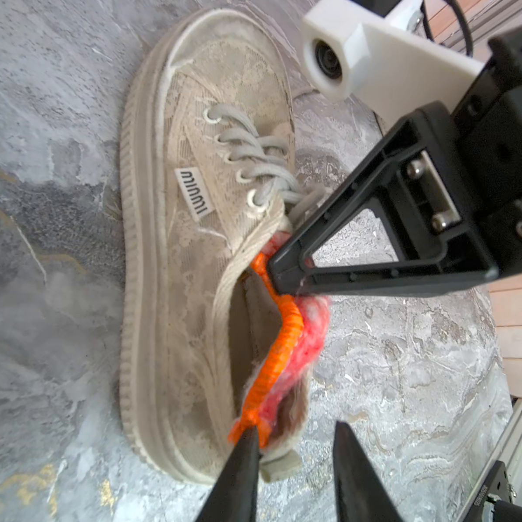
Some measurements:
I need to know whether the shoe is less than 50 mm from the hand's fingertips. Answer: No
